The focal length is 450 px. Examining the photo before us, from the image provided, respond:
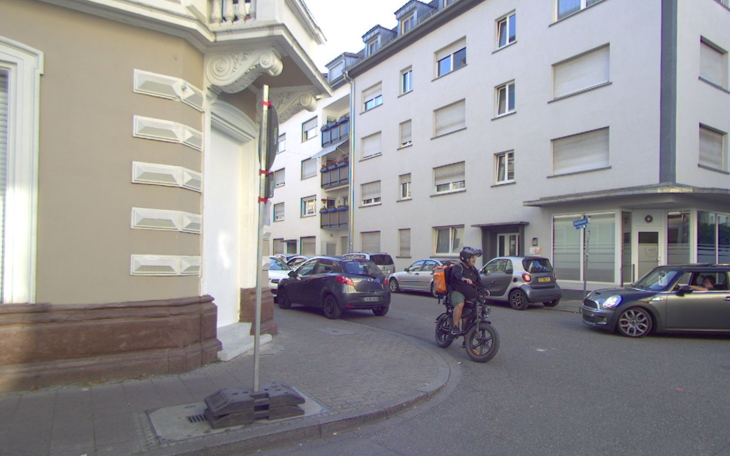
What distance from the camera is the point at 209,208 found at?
22.8 feet

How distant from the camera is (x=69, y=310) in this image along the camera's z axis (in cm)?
502

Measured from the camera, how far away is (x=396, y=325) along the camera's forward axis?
31.6ft

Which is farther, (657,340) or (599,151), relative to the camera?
(599,151)

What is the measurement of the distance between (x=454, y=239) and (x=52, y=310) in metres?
17.9

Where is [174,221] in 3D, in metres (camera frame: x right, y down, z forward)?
(-2.42, -0.07, 5.74)

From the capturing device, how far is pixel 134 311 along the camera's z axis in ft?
17.6

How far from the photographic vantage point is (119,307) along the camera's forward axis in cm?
529

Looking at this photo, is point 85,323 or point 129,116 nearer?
point 85,323

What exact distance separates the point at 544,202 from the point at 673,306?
8828 mm

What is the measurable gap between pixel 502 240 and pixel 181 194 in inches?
613

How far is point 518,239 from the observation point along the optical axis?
1771 cm

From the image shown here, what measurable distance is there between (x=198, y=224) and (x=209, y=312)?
46.2 inches

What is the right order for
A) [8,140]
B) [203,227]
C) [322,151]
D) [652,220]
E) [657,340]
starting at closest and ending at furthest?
[8,140]
[203,227]
[657,340]
[652,220]
[322,151]

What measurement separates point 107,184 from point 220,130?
2.28m

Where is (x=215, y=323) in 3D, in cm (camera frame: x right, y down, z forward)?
(-237, 146, 710)

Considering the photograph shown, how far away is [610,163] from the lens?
14981mm

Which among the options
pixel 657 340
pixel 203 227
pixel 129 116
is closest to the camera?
pixel 129 116

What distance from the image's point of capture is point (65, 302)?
503cm

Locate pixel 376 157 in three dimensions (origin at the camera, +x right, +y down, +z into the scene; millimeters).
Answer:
(681, -3835, 26160)

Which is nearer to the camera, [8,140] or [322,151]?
[8,140]

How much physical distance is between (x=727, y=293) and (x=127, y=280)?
33.0 feet

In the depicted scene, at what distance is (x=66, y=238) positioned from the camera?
16.8ft
